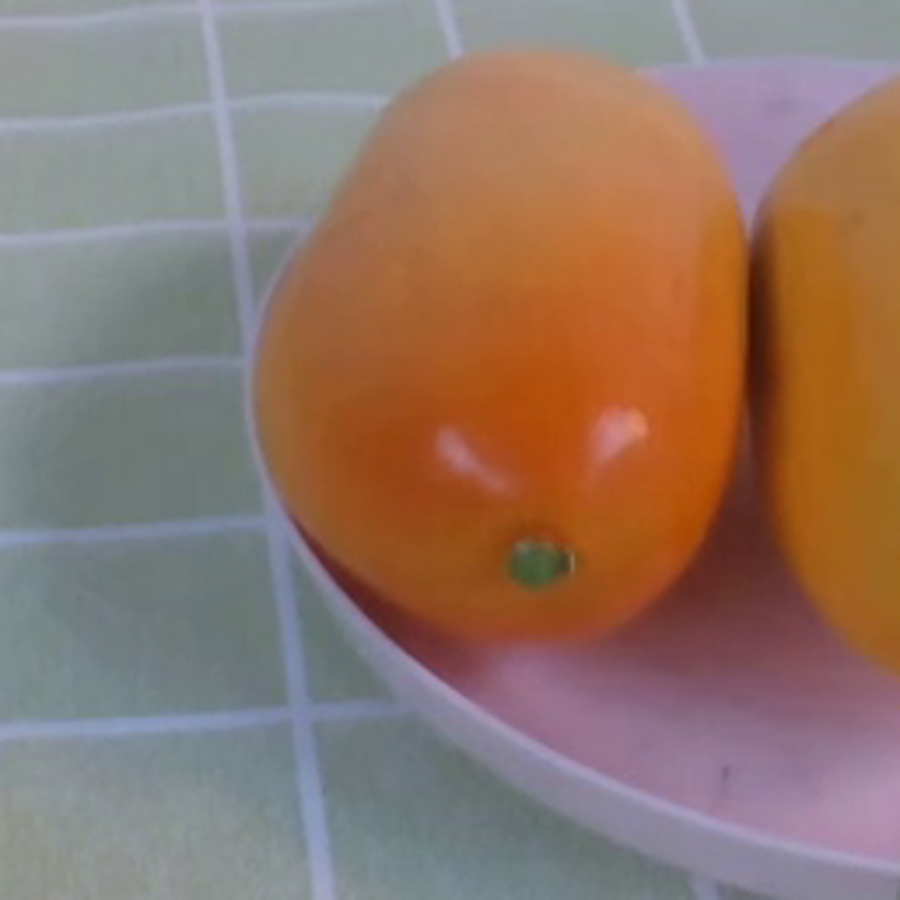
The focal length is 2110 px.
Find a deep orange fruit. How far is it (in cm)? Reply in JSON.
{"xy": [502, 337], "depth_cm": 25.7}
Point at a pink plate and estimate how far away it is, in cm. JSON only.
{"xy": [719, 740], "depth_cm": 28.3}
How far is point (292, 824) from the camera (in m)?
0.277
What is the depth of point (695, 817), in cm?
25.0
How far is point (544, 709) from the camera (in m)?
0.288
